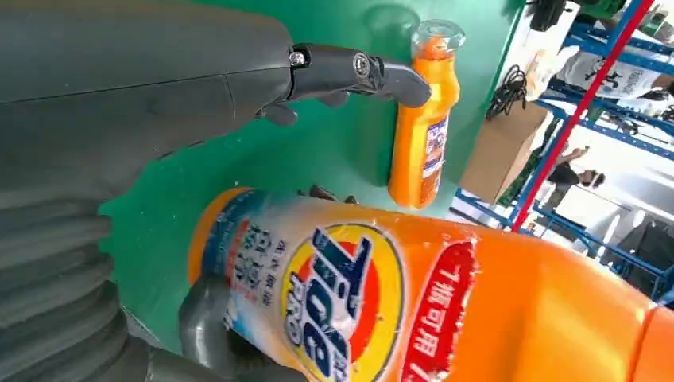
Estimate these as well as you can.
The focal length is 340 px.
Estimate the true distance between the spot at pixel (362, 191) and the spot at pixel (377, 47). 0.230 m
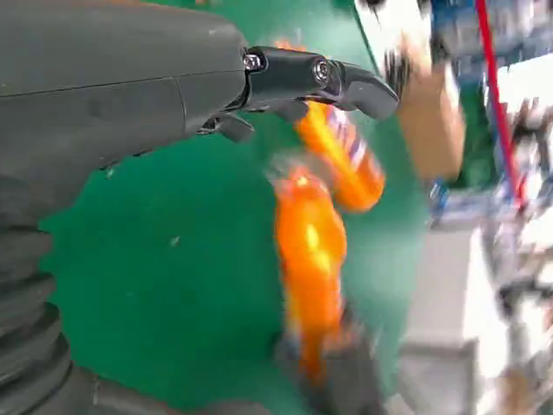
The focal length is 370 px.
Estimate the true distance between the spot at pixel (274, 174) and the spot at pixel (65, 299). 0.298 m
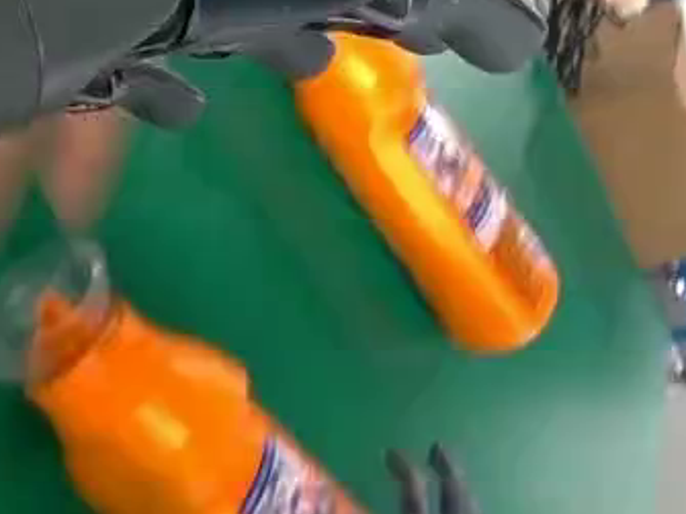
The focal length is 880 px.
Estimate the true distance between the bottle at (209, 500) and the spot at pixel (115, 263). 0.136 m
